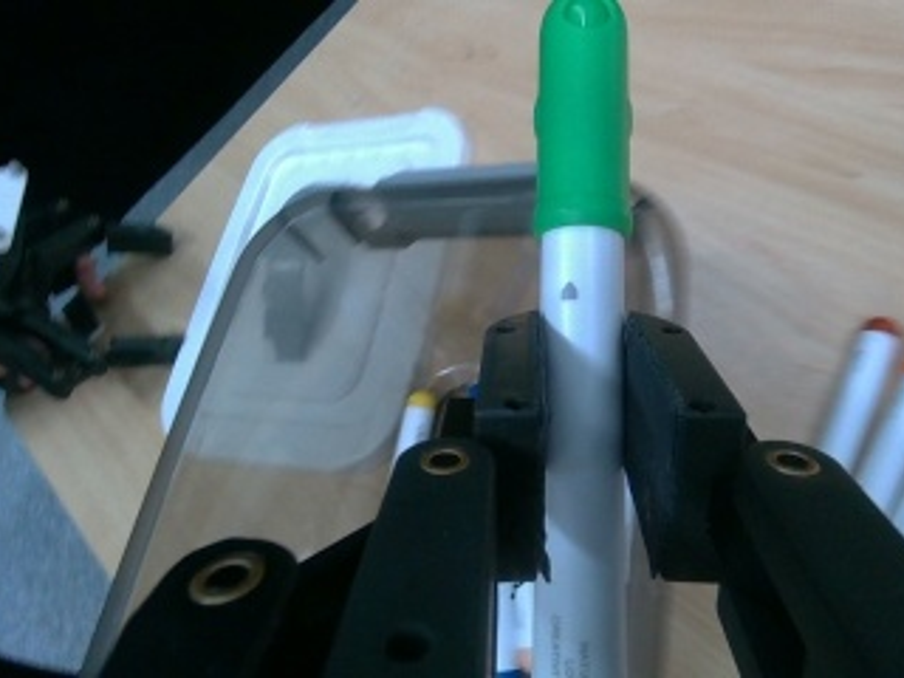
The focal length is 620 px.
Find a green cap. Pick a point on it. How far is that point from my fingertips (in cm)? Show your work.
Where the fingertips would meet: pixel (570, 374), depth ≈ 11.2 cm
Green cap: pixel (583, 105), depth ≈ 11.1 cm
Ahead = object depth - fingertip depth = 11.1 - 11.2 = -0.1 cm
Right of the fingertips ≈ 0.2 cm
Down from the fingertips ≈ -4.8 cm
Total distance = √(ahead² + right² + down²) = √((-0.1)² + 0.2² + (-4.8)²) = 4.8 cm
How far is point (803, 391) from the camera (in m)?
0.277
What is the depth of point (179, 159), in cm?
66.9
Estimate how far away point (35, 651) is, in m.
1.140
